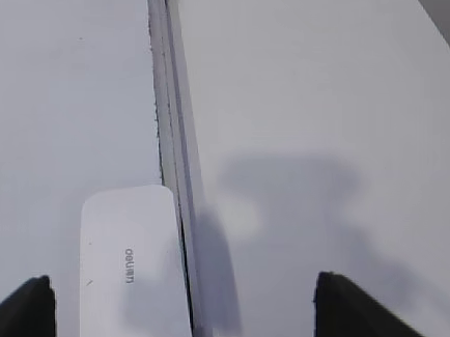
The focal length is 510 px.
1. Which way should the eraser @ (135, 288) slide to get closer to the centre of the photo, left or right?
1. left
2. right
2.
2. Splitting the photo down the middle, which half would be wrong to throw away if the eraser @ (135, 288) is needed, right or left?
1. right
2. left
2.
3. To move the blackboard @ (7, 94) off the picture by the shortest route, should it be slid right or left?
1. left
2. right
1.
